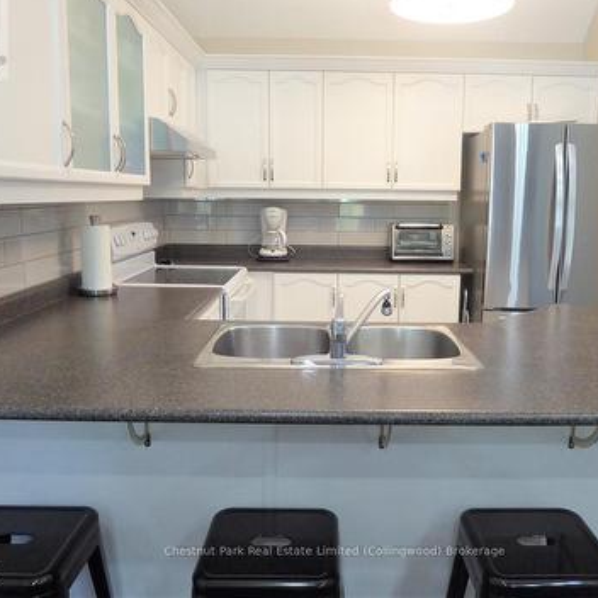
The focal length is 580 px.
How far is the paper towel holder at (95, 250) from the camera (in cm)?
238.9
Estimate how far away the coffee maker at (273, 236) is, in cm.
379.7
